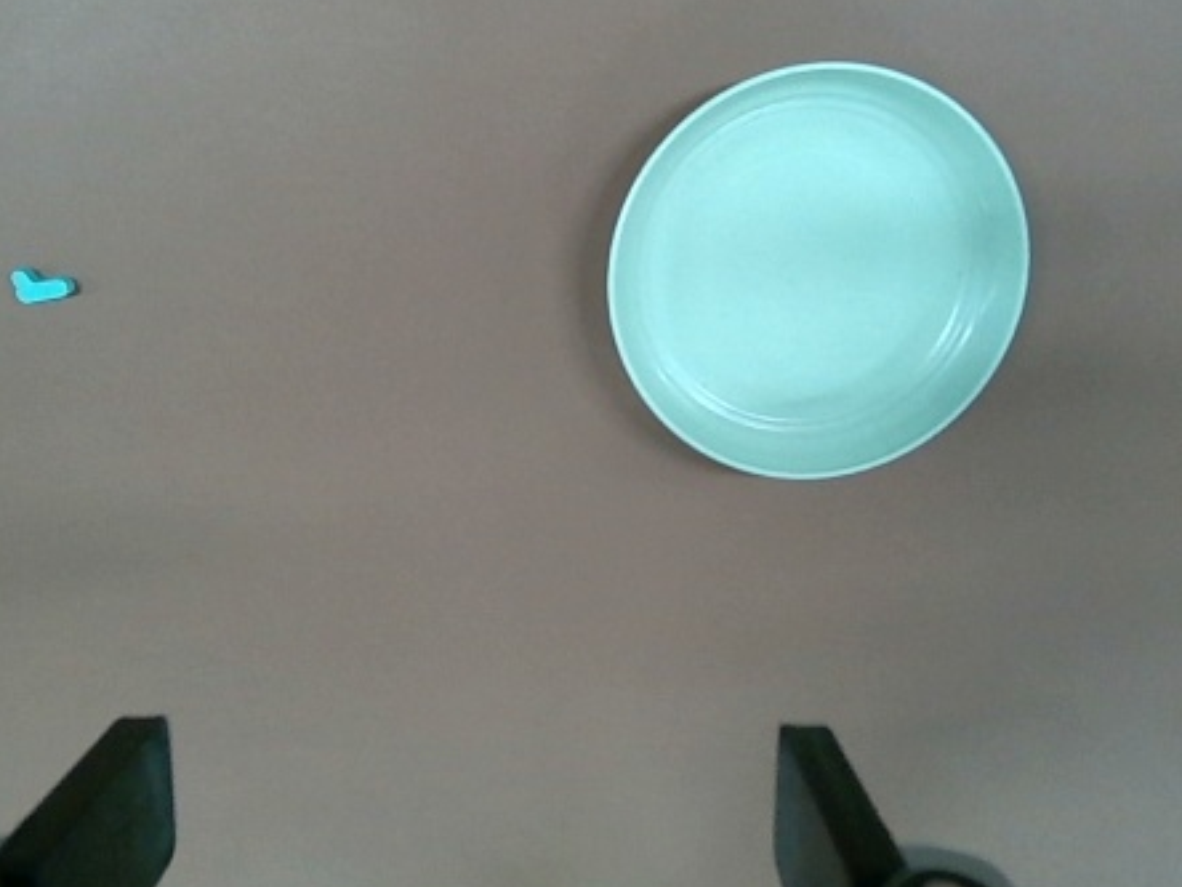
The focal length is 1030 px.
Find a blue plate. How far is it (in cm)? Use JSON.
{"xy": [821, 249], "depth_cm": 50.0}
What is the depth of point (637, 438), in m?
0.53
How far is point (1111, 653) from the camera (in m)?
0.57
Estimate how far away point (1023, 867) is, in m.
0.62
